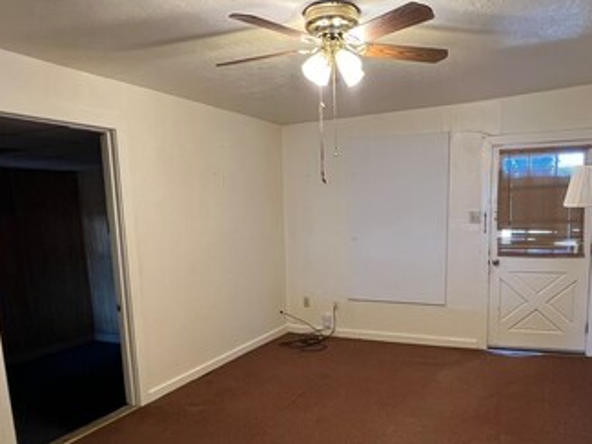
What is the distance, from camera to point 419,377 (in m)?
3.61

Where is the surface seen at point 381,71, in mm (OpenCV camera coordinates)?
(621, -999, 3277)

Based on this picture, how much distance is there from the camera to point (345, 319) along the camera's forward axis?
4.96 metres

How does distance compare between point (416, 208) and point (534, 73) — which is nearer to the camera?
point (534, 73)

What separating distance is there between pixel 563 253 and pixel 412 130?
1.84 metres

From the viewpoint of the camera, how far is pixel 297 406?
128 inches

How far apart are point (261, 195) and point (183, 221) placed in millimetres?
1156

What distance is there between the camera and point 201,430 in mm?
3003

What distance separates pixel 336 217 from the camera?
196 inches

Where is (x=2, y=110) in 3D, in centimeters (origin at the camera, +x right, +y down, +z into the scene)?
(-154, -56, 288)

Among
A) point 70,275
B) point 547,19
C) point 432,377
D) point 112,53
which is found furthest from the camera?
point 70,275

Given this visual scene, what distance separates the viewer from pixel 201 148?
417cm

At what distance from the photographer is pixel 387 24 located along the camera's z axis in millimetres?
1986

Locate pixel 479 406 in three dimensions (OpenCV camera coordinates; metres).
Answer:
(1.32, 1.32, 2.98)

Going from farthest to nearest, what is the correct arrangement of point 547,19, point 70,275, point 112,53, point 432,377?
point 70,275 → point 432,377 → point 112,53 → point 547,19

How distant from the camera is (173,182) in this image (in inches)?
153

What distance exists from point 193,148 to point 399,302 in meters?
2.44

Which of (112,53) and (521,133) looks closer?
(112,53)

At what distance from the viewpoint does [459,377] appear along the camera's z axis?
3.54 metres

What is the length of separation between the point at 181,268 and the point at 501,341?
3053 mm

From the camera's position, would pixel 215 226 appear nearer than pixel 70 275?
Yes

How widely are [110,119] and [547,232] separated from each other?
143 inches

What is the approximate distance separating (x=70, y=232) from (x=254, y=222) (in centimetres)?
230
